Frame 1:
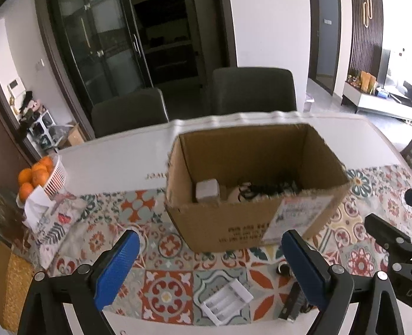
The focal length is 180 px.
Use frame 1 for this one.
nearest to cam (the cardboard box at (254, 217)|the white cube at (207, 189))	the cardboard box
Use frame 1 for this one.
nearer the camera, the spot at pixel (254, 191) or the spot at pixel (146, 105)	the spot at pixel (254, 191)
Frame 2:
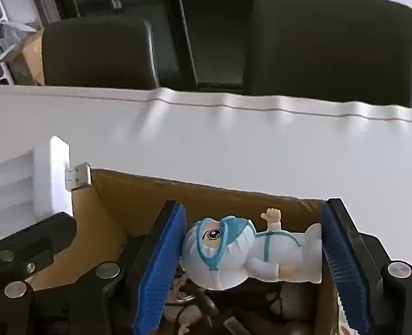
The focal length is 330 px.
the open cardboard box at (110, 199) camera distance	326 millimetres
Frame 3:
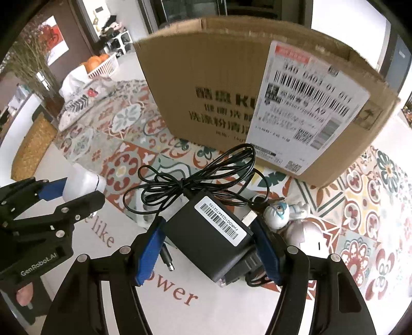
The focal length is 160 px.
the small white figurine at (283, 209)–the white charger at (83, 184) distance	191 millimetres
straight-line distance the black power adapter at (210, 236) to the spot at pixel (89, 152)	312 millimetres
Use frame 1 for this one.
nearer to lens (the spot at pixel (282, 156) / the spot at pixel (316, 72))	the spot at pixel (282, 156)
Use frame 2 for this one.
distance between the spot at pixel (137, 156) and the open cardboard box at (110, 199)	206 millimetres
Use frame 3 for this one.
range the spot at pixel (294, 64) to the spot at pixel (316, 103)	33 millimetres
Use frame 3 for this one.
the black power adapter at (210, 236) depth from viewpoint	94 millimetres
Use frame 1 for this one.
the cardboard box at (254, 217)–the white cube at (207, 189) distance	157 millimetres
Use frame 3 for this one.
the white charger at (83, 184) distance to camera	110 millimetres
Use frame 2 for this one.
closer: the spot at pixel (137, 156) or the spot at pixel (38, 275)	the spot at pixel (38, 275)
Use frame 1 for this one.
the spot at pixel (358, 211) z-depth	291 millimetres
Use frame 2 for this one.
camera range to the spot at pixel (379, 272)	72 millimetres
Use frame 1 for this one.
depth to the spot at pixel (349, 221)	282 millimetres
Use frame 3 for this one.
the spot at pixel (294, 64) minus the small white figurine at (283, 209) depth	-74 millimetres
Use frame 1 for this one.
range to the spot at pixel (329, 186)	230 millimetres
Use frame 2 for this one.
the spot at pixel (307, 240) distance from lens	107 millimetres
